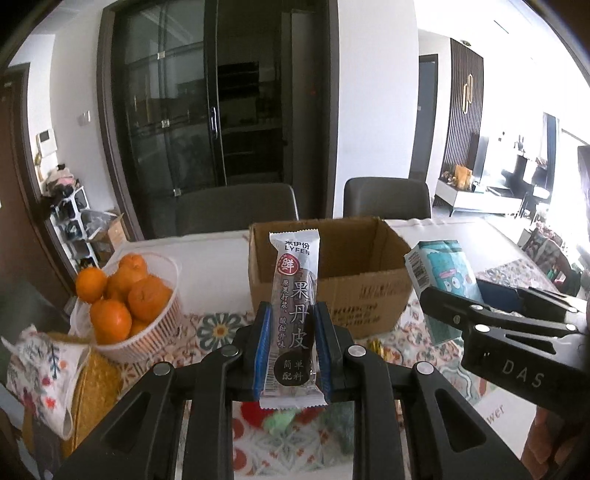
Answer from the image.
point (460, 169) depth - 200.5 centimeters
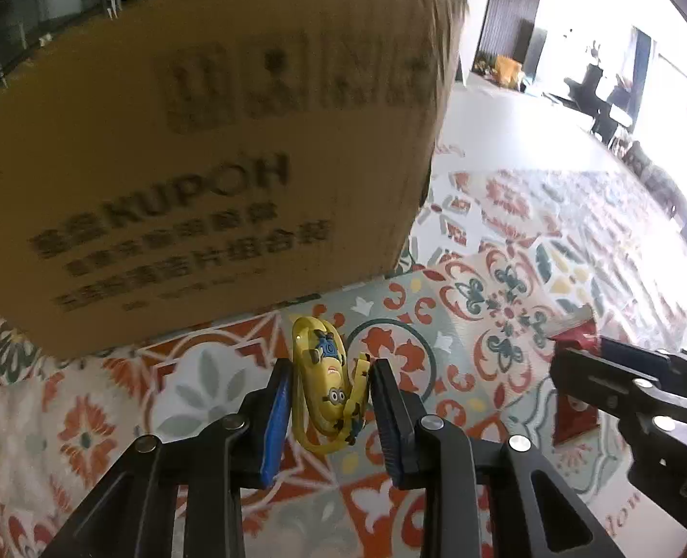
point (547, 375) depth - 14.9 centimeters
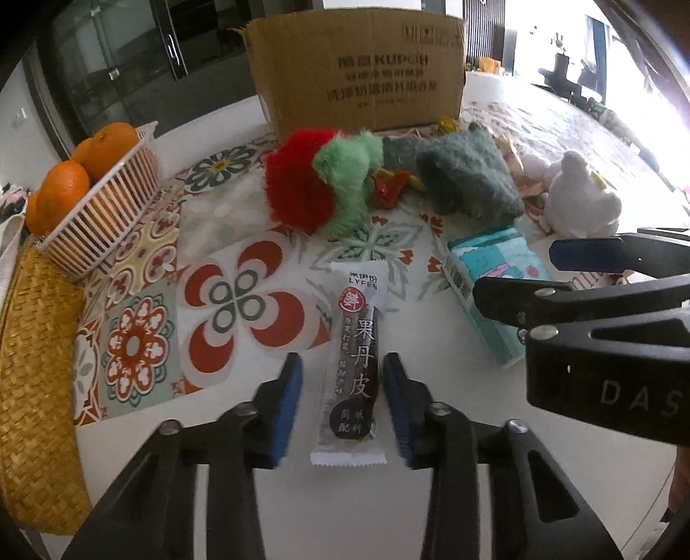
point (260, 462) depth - 6.3 centimeters
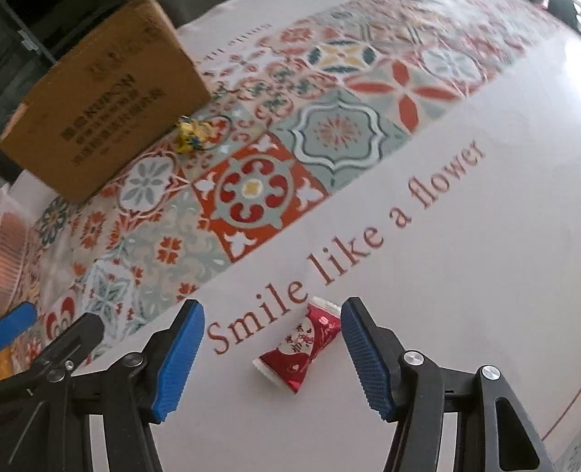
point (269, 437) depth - 15.5 centimeters
